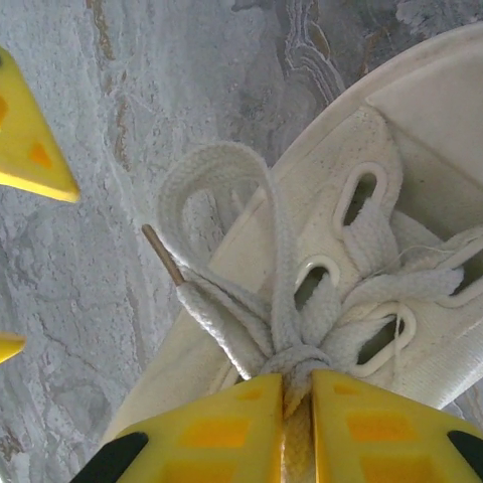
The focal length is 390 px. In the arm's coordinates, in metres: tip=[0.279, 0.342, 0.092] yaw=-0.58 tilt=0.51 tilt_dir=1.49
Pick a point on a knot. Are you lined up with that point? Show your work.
Knot: at (296, 361)
Spot straight below the gripper: (298, 390)
Error right in the picture ≈ 0.000 m
Error up in the picture ≈ 0.007 m
Picture right, in the arm's axes = (cos(yaw), sin(yaw)) = (cos(-0.58), sin(-0.58)) = (0.836, -0.548)
Picture up, in the arm's axes = (-sin(yaw), cos(yaw)) = (0.548, 0.836)
Move = error right · picture right + error up · picture up = 0.000 · (0.836, -0.548) + 0.007 · (0.548, 0.836) = (0.004, 0.006) m
Target = tip + move = (0.279, 0.342) + (0.004, 0.006) = (0.283, 0.348) m
Length of the move = √(0.004² + 0.006²) = 0.007 m
Lined up (within 0.02 m)? 0.007 < 0.02, so yes
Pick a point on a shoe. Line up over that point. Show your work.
Shoe: at (472, 143)
Spot straight below the gripper: (298, 390)
Error right in the picture ≈ 0.042 m
Error up in the picture ≈ 0.061 m
Picture right, in the arm's axes = (cos(yaw), sin(yaw)) = (cos(-0.58), sin(-0.58)) = (0.836, -0.548)
Picture up, in the arm's axes = (-sin(yaw), cos(yaw)) = (0.548, 0.836)
Move = error right · picture right + error up · picture up = 0.042 · (0.836, -0.548) + 0.061 · (0.548, 0.836) = (0.069, 0.028) m
Target = tip + move = (0.279, 0.342) + (0.069, 0.028) = (0.348, 0.370) m
Length of the move = √(0.069² + 0.028²) = 0.074 m
Lined up before moving (within 0.02 m)? 0.074 ≥ 0.02, so no
